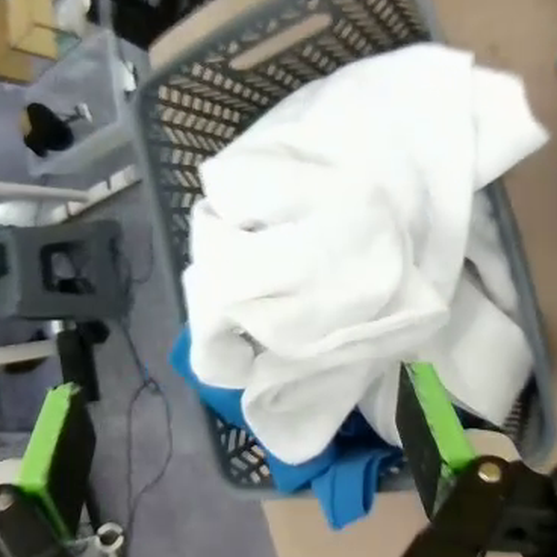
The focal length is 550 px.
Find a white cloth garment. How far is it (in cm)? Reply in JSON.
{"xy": [341, 224], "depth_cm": 26.6}
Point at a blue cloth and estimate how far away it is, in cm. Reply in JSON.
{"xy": [341, 474], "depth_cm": 29.2}
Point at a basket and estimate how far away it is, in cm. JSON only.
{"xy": [362, 8], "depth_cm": 34.2}
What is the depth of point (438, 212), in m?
0.255
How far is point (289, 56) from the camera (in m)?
0.391
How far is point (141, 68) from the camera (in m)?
1.767
